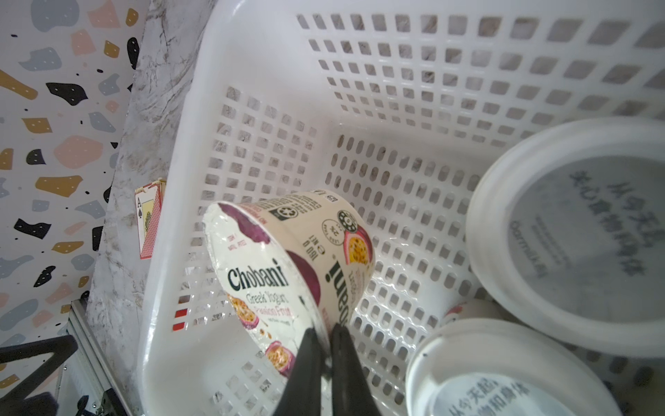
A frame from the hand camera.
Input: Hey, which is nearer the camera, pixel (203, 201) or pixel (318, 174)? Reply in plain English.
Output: When pixel (203, 201) and pixel (318, 174) are compared by distance to the camera, the closer is pixel (203, 201).
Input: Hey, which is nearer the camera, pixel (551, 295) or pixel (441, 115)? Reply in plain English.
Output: When pixel (551, 295) and pixel (441, 115) are compared by distance to the camera, the closer is pixel (551, 295).
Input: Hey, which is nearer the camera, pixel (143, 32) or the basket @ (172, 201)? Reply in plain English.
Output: When pixel (143, 32) and the basket @ (172, 201) are compared by distance to the camera, the closer is the basket @ (172, 201).
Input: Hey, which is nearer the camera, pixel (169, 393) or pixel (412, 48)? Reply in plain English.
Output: When pixel (169, 393) and pixel (412, 48) are compared by distance to the camera, the closer is pixel (412, 48).
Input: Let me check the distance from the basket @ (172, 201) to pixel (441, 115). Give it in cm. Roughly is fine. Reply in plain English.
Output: The estimated distance from pixel (441, 115) to the basket @ (172, 201) is 16 cm.
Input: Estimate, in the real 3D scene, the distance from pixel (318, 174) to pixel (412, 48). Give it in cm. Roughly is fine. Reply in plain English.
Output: The distance from pixel (318, 174) to pixel (412, 48) is 12 cm.
